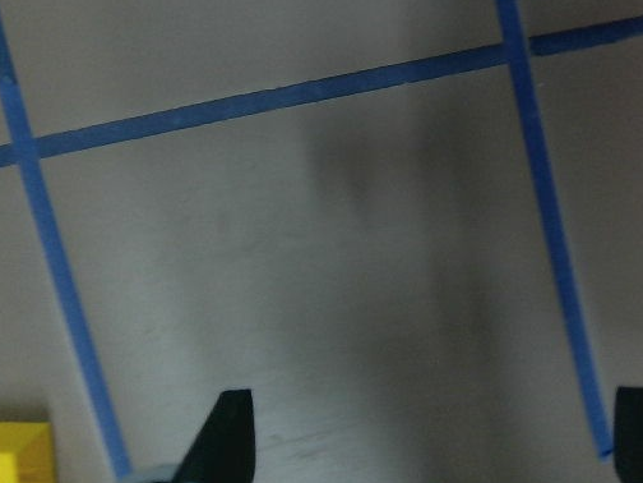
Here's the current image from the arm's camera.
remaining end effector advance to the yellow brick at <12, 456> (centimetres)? 9 centimetres.
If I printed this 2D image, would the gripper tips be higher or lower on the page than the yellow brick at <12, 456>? Higher.
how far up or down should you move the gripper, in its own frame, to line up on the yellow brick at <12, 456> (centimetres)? Down: 8 centimetres.
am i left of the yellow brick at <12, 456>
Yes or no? No.
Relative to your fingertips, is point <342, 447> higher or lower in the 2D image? Lower.
